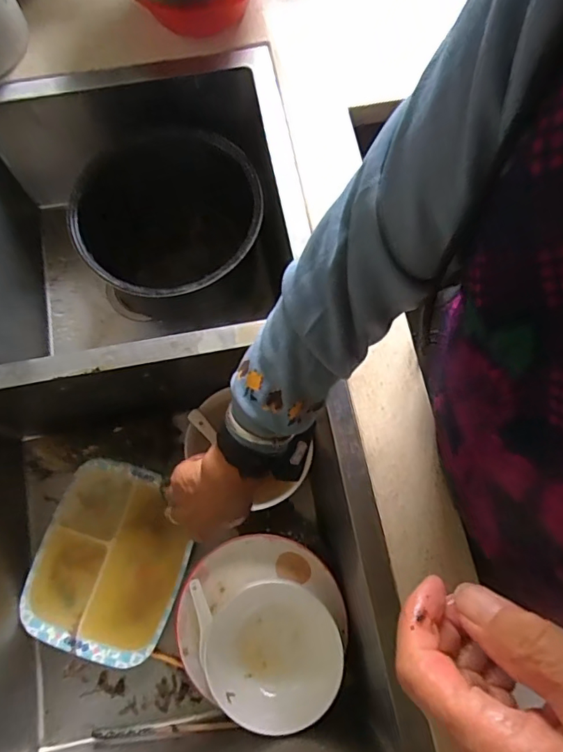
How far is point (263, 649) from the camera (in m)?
0.543
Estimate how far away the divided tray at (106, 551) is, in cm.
63.5
